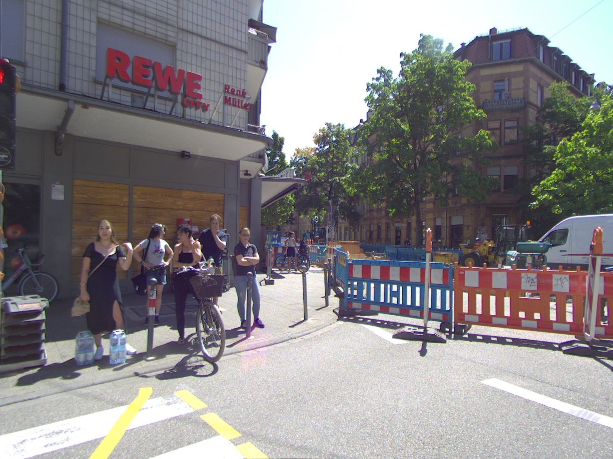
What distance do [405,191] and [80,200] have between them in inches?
1058

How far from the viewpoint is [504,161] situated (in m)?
30.8

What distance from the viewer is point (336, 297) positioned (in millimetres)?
8672

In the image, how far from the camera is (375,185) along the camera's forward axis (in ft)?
109

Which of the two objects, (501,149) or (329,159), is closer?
(501,149)

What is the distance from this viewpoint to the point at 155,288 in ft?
20.1

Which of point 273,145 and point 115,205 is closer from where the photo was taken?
point 115,205

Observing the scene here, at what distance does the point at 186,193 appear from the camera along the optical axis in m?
9.54

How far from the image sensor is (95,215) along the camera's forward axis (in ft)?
26.8

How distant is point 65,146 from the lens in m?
7.73

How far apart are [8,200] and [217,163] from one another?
4.60 m

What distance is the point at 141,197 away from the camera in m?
8.81

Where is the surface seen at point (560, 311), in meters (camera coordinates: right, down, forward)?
(5.26, 1.65, 8.01)

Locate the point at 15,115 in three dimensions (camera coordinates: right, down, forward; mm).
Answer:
(-3188, -1197, 4023)

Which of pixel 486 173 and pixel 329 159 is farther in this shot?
pixel 329 159

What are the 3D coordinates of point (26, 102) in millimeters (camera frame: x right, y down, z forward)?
(-3075, -1342, 4037)

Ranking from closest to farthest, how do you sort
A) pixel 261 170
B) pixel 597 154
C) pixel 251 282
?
pixel 251 282, pixel 261 170, pixel 597 154

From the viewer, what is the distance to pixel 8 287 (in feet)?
15.5

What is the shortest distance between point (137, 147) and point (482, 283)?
25.7 ft

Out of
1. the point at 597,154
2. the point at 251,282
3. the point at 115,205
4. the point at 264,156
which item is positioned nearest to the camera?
the point at 251,282

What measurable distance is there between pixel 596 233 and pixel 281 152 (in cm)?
3049

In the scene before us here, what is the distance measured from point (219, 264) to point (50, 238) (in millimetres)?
4535

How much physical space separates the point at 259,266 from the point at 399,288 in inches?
230
